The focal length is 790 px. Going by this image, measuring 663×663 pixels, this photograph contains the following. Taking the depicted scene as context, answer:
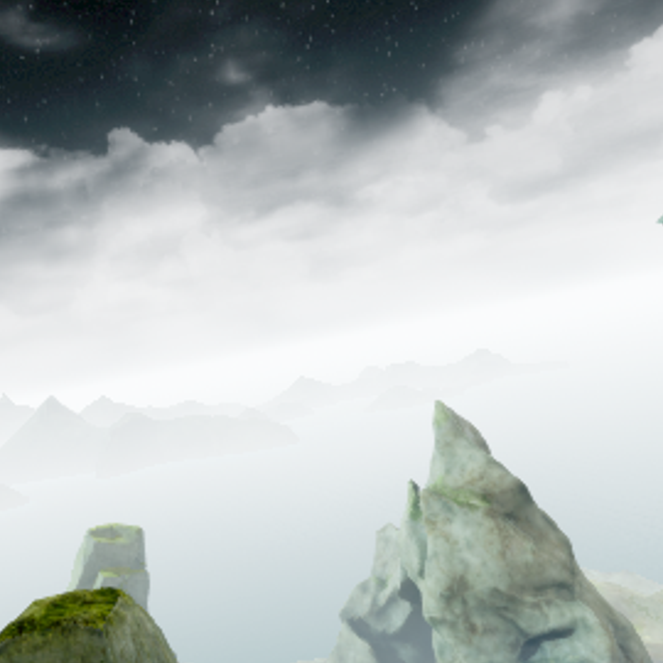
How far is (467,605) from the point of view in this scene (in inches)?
2800

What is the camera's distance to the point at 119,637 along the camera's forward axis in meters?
2.53

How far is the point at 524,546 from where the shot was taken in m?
71.7

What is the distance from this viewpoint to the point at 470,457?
74498mm

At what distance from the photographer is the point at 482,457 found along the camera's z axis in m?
74.4

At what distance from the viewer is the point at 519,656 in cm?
7069

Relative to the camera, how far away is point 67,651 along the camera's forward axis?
2.41m

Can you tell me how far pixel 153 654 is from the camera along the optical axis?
8.97 ft
